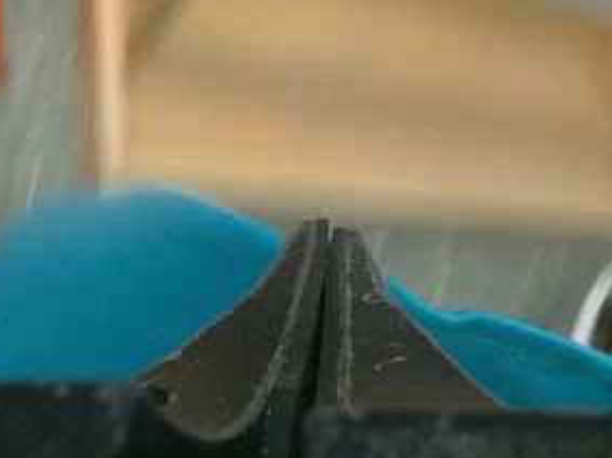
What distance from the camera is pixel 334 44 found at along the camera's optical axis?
67.6 centimetres

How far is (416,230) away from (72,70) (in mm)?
264

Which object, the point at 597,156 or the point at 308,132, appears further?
the point at 597,156

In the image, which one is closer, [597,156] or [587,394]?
[587,394]

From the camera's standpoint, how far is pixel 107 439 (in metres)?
0.04

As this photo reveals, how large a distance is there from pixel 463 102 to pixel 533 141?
0.08m

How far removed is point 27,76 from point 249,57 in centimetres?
16.4

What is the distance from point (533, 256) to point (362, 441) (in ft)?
2.33

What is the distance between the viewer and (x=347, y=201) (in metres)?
0.57

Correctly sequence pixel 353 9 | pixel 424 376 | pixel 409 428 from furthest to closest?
pixel 353 9, pixel 424 376, pixel 409 428

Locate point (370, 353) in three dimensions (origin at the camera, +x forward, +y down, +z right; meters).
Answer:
(0.090, 0.013, 0.007)

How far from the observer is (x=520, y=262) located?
0.71m

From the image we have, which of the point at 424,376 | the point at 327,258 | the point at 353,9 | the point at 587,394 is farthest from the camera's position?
the point at 353,9

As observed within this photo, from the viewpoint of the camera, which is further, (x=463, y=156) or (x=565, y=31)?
(x=565, y=31)

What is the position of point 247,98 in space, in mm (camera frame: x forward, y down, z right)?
(612, -95, -41)

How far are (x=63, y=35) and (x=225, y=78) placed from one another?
11.5cm

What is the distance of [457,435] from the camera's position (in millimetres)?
33

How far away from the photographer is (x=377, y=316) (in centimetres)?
10.2

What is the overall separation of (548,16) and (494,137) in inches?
6.05

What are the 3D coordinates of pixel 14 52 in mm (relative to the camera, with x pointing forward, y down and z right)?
(534, -111, -182)

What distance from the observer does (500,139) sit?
29.30 inches

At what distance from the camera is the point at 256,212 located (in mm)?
532

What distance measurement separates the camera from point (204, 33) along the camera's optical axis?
61.0 centimetres
